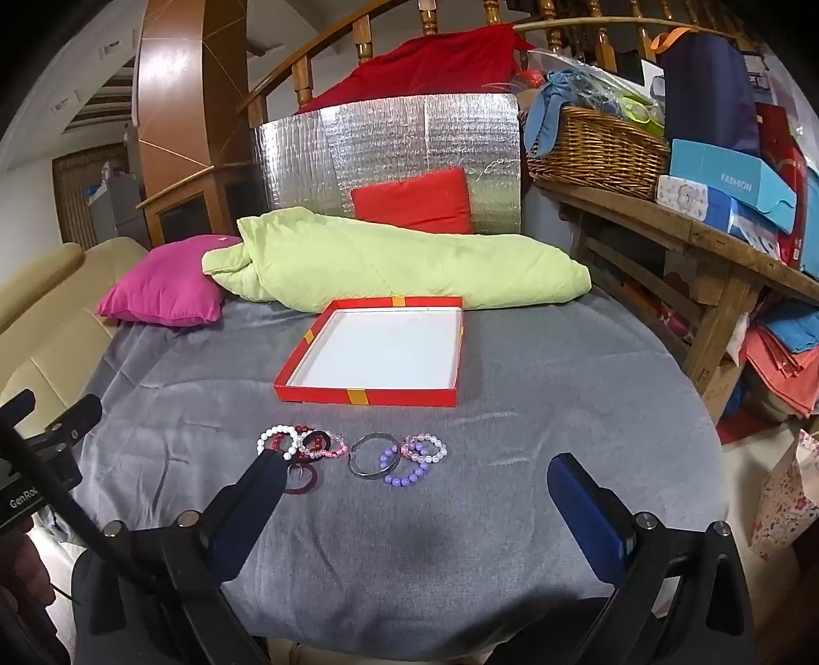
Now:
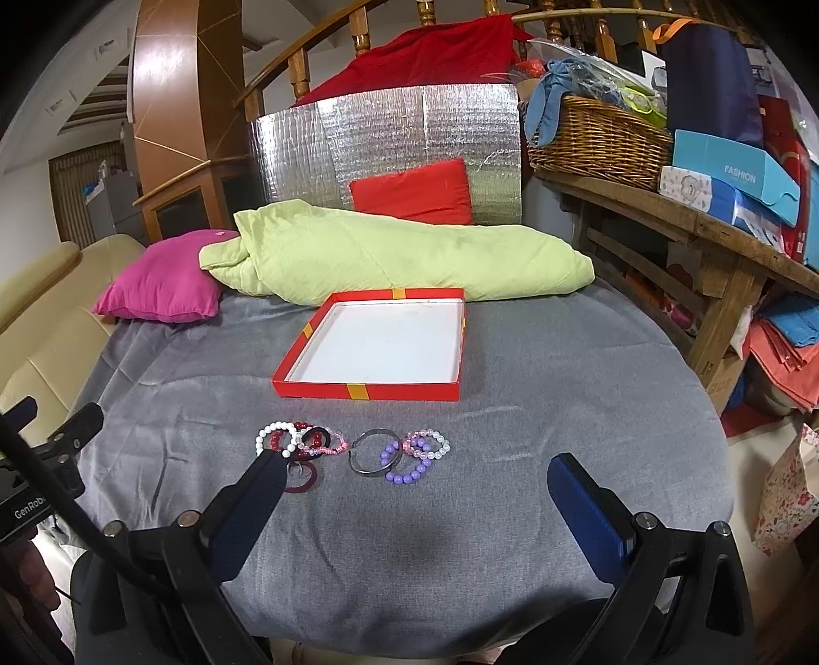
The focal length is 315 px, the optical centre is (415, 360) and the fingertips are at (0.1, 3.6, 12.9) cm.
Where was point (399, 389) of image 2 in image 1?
[398, 395]
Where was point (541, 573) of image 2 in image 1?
[535, 573]
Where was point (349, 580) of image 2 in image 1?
[347, 579]
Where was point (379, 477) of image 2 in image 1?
[377, 480]
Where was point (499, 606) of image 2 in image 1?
[494, 606]
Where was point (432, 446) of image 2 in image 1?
[430, 450]
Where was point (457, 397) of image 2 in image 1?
[454, 403]
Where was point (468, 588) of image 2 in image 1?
[464, 588]
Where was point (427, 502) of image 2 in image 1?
[424, 504]
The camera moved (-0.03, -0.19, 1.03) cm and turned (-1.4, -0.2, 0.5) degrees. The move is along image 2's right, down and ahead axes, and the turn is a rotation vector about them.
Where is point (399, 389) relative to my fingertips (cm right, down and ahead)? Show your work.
Same point in image 1: (398, 395)
Lens distortion: small
With the camera's turn undone = (398, 395) rotated by (1.4, 0.2, -0.5) degrees = (399, 387)
Shift in y = 387 - 389 = -2 px, too small to triangulate
Estimated depth: about 38.4 cm
Right of the camera = (x - centre x) * depth / focal length = (399 - 415) * 38.4 / 315 = -2.0 cm
Down from the camera = (y - centre y) * depth / focal length = (389 - 360) * 38.4 / 315 = 3.5 cm
Offset = (right, down, depth) - fingertips = (-2.0, 3.5, 38.4) - (0.1, 3.6, 12.9) = (-2.1, -0.1, 25.5) cm
Between the fingers? no
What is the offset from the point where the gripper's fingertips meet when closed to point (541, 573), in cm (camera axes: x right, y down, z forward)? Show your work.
Same point in image 1: (535, 573)
Lens distortion: noticeable, but triangulation still works here
With the camera's turn undone = (535, 573) rotated by (1.4, 0.2, -0.5) degrees = (536, 561)
Shift in y = 561 - 573 = -12 px
Pixels from centre = 561 - 360 = 201 px
Depth = (focal length * move down - pixels from centre * move ahead) / shift = (315 * (-0.19) - 201 * 1.03) / (-12) = (-59.85 - 207.03) / (-12) = -266.88 / (-12) = 22.2 cm
Right of the camera: about 11.5 cm
Down from the camera: about 19.4 cm
Offset = (right, down, depth) - fingertips = (11.5, 19.4, 22.2) - (0.1, 3.6, 12.9) = (11.4, 15.8, 9.3) cm
Between the fingers? no
